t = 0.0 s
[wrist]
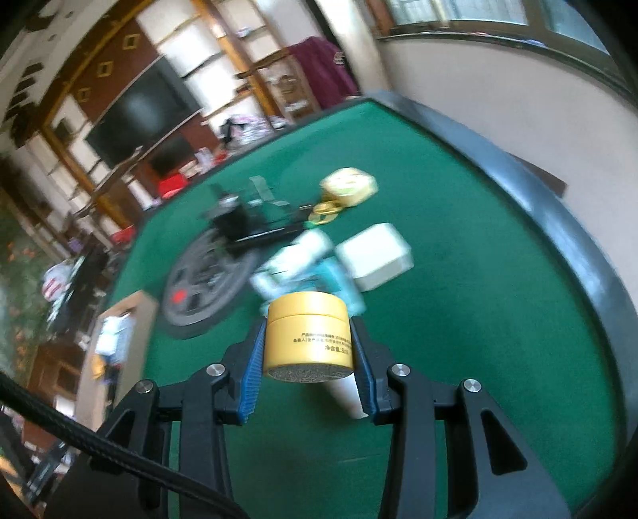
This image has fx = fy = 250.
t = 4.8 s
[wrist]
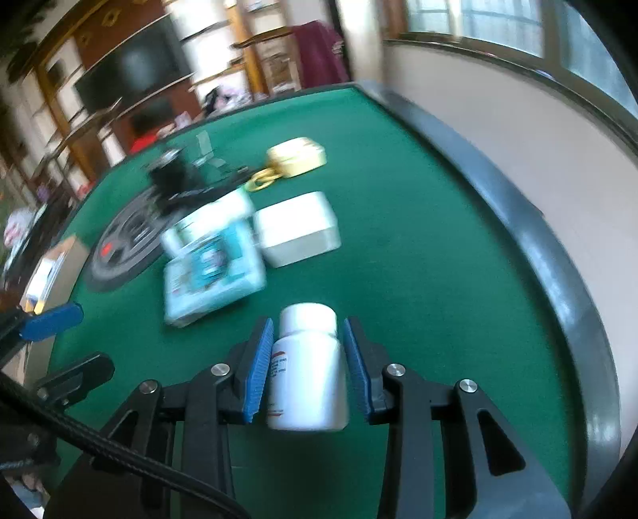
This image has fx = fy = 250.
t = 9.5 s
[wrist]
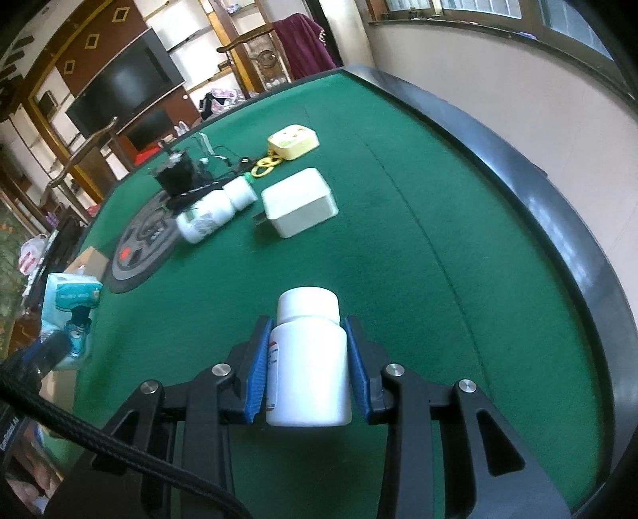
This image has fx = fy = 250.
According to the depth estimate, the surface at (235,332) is 16 centimeters from the camera.
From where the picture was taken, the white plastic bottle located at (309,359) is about 9 centimeters away.
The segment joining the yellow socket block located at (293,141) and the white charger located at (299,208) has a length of 12 centimeters.
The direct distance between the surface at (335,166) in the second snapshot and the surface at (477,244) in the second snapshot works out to 17 centimeters.
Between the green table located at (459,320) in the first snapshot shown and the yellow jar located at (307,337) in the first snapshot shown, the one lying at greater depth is the green table.
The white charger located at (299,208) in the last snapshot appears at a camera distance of 18 centimeters.
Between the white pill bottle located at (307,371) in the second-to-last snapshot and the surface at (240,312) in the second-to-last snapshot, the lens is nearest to the white pill bottle located at (307,371) in the second-to-last snapshot.
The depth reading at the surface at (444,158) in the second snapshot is 22 centimeters.
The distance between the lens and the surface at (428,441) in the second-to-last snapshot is 4 centimeters.
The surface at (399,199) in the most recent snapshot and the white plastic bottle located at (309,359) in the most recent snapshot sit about 15 centimeters from each other.
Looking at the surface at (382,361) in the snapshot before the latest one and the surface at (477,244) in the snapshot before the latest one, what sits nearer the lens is the surface at (382,361) in the snapshot before the latest one.
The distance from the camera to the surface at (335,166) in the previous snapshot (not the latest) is 25 centimeters.
